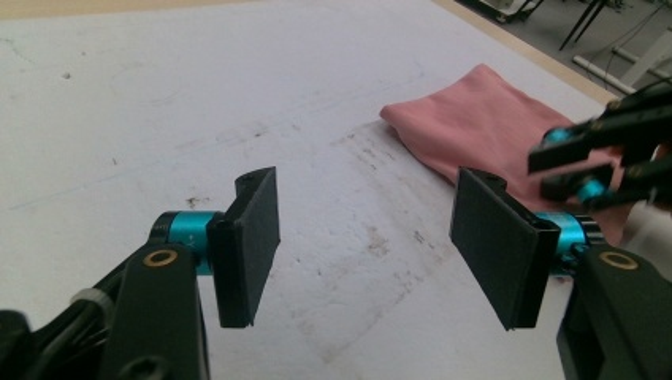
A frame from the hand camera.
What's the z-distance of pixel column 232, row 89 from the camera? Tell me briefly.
Measured from the camera, pixel column 232, row 89 is 289 mm away.
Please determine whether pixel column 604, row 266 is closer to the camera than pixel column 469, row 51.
yes
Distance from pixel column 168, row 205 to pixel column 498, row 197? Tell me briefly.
The distance from pixel column 498, row 197 to pixel column 168, row 205 is 182 mm.
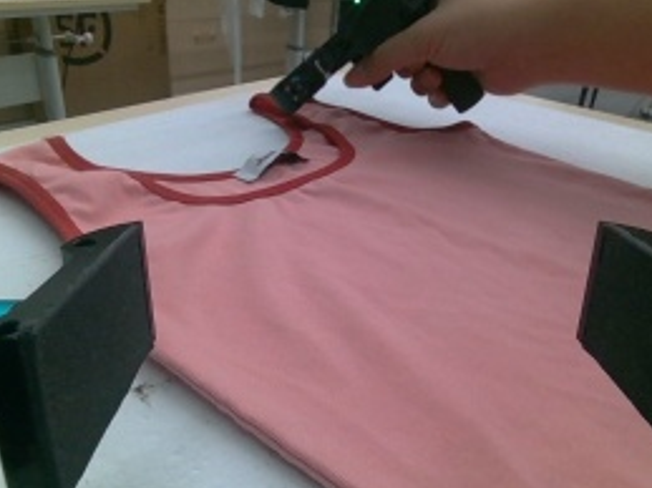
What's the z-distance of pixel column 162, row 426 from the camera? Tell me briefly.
Measured from the camera, pixel column 162, row 426 is 164 mm away.
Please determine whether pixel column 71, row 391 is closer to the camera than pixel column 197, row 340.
yes
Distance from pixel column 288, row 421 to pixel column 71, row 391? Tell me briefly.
The distance from pixel column 71, row 391 to pixel column 288, row 421 is 107 mm.
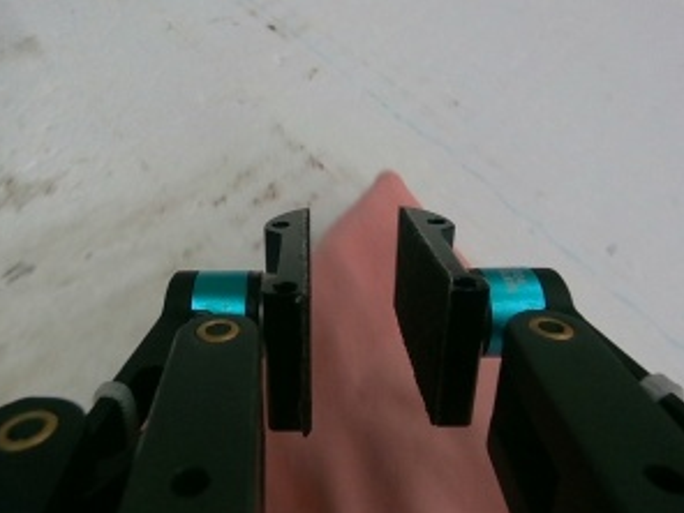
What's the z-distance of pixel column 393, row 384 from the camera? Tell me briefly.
Measured from the camera, pixel column 393, row 384 is 139 mm away.
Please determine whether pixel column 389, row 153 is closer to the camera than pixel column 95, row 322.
no
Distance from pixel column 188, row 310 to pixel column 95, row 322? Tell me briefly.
The distance from pixel column 95, row 322 to pixel column 188, row 310 is 76 mm.
